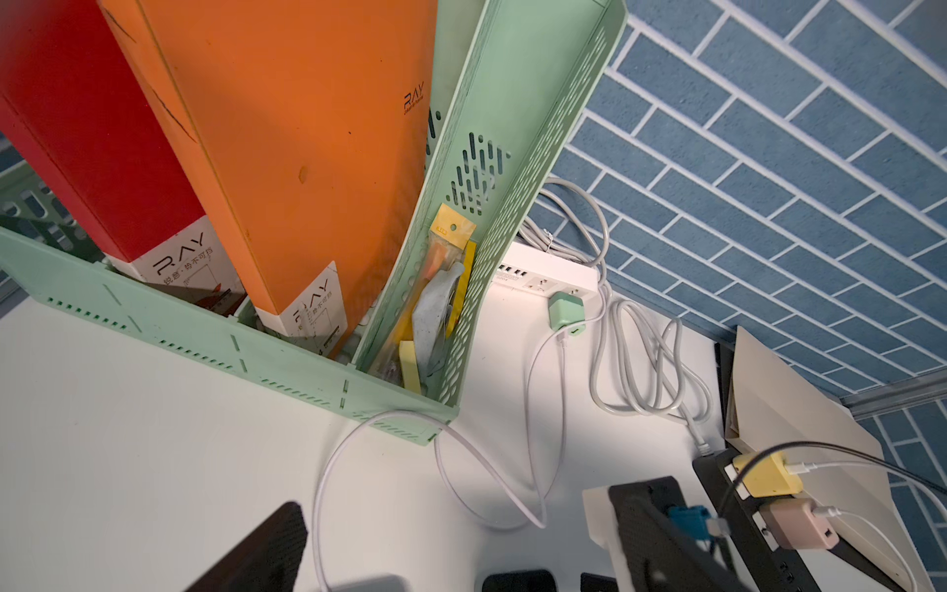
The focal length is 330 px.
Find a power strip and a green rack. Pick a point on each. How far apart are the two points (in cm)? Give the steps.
Power strip: at (534, 272), depth ≈ 41.6 cm
Green rack: at (544, 44), depth ≈ 28.1 cm
Difference across the image ≈ 16.7 cm
Depth difference = 41.6 - 28.1 = 13.5 cm
Straight-line distance = sqrt(difference across the image^2 + depth difference^2) = sqrt(16.7^2 + 13.5^2) = 21.5 cm
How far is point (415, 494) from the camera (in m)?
0.285
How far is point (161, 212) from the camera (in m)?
0.204
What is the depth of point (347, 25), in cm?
18.6
